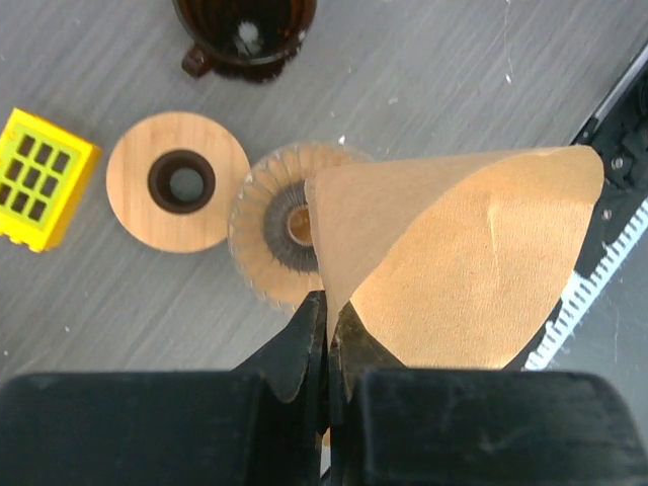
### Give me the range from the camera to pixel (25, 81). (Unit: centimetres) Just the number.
38.1

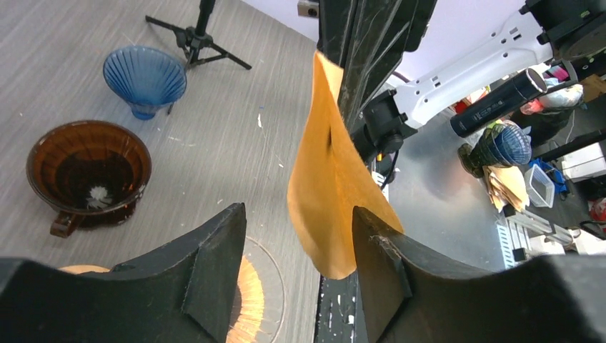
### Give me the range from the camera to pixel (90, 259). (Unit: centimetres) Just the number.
34.5

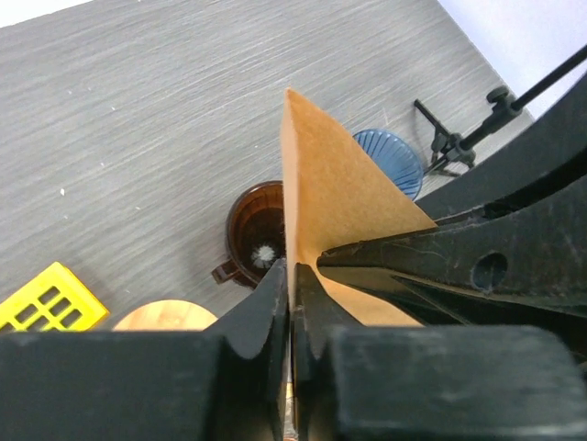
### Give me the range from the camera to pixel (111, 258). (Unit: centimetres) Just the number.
40.3

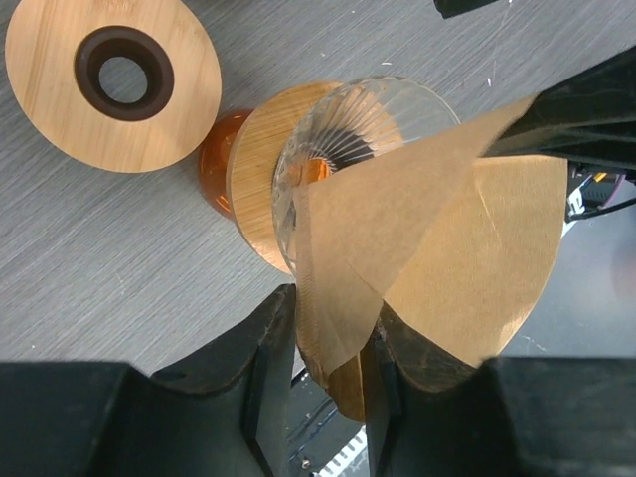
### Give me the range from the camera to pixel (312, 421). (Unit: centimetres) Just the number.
42.5

